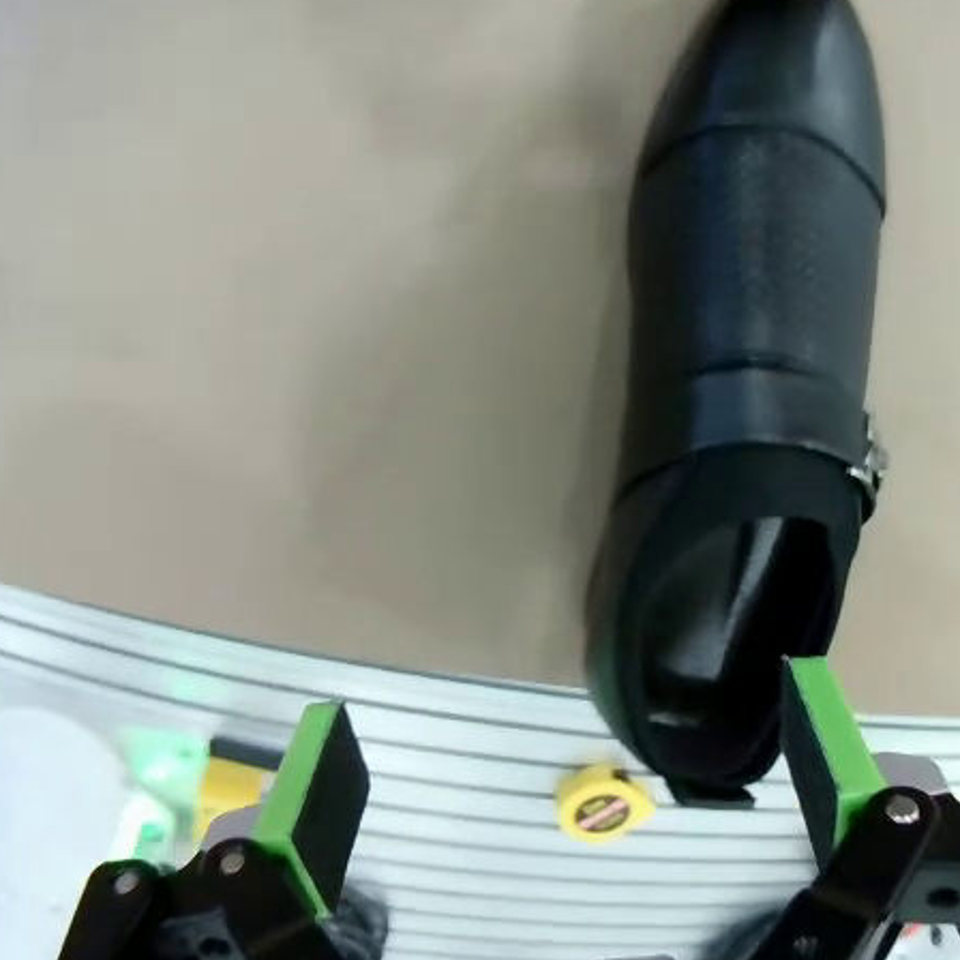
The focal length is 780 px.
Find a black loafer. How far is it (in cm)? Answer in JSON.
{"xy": [751, 459], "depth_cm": 19.4}
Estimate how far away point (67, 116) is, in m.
0.212
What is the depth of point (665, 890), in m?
0.585
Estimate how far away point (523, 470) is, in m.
0.281
